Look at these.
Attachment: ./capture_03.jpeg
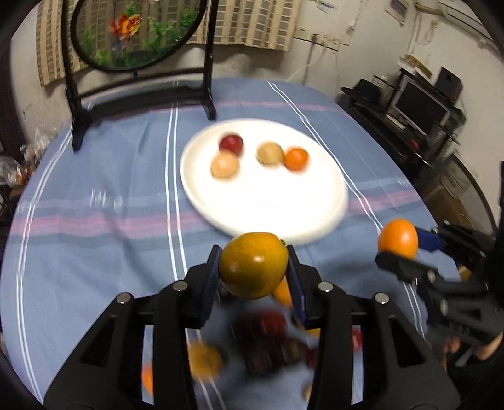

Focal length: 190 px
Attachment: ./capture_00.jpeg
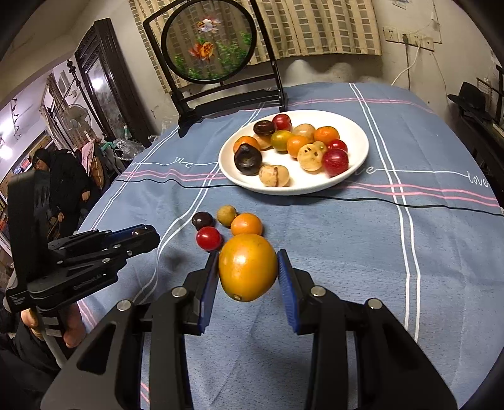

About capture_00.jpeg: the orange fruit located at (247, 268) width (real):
0.034 m
